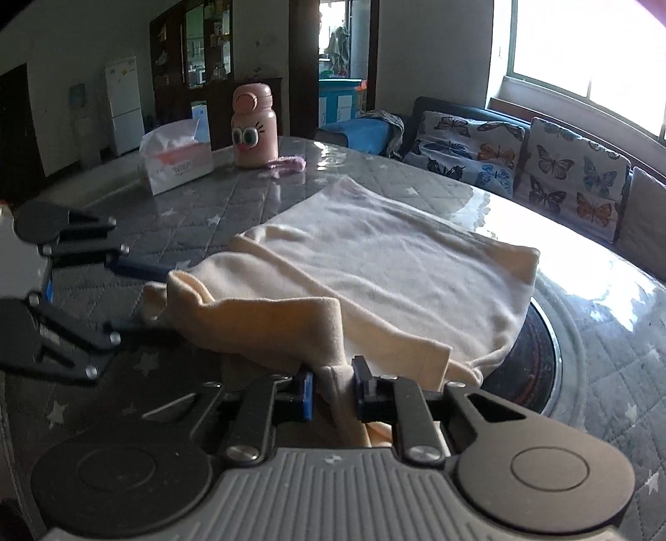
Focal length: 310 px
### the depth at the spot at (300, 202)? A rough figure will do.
40 cm

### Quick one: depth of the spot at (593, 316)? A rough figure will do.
25 cm

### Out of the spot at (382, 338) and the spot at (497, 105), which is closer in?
The spot at (382, 338)

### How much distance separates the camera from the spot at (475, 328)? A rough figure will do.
24 cm

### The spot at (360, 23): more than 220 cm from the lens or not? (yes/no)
Yes

